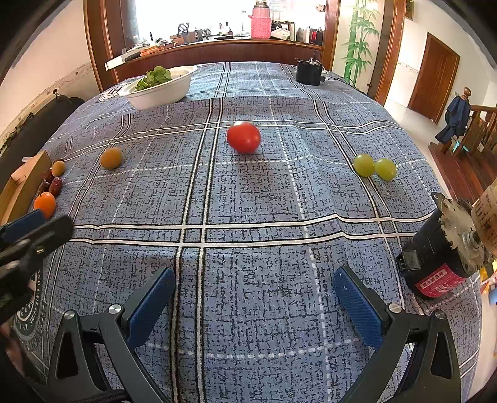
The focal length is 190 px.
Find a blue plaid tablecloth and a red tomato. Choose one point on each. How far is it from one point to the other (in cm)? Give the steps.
Blue plaid tablecloth: pixel (248, 201), depth ≈ 14.6 cm
Red tomato: pixel (244, 137), depth ≈ 16.0 cm
Gap across the image ≈ 5.9 cm
Depth gap = 16.0 - 14.6 = 1.4 cm
Distance = √(gap across the image² + depth gap²) = √(5.9² + 1.4²) = 6.1 cm
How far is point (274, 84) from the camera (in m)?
0.32
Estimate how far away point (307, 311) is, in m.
0.10
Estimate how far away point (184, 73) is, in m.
0.28
